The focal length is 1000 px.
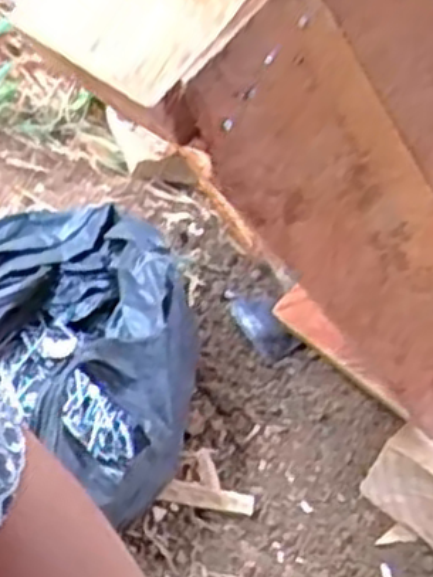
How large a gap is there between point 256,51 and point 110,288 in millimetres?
320

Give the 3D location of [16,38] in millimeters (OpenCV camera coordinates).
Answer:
(-210, -260, 1064)

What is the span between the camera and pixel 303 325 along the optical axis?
84.6cm

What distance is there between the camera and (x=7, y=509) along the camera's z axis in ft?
0.77

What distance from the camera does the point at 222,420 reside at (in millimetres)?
789

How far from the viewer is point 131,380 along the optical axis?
2.151 feet

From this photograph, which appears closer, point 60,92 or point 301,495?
point 301,495

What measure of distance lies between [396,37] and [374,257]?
0.13 m

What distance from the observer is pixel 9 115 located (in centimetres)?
100.1

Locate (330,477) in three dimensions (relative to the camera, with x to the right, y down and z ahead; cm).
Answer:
(9.1, 15.1, 79.1)

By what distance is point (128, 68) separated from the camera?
50.3 cm

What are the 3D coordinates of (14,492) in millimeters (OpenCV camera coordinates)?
(-49, 49, 235)

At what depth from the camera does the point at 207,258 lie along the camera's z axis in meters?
0.98

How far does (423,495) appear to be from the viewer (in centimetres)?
76.1

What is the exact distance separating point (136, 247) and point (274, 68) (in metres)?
0.28

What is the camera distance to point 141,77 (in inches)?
19.33

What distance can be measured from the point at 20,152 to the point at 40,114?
3.15 inches

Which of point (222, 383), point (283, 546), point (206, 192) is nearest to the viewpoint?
point (283, 546)

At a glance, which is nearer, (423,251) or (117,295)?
(423,251)

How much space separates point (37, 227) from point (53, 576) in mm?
578

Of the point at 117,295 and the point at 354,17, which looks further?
the point at 117,295

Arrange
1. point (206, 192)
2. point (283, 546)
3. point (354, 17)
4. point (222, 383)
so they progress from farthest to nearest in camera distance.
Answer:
point (206, 192)
point (222, 383)
point (283, 546)
point (354, 17)

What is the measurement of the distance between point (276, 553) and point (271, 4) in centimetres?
39.8
